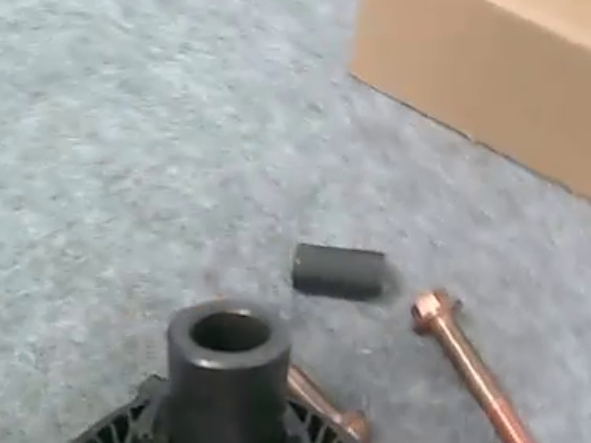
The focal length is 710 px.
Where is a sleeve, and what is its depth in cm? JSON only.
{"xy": [225, 387], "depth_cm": 10.4}
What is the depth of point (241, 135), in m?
0.320
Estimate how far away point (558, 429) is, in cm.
25.8
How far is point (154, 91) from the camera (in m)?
0.331
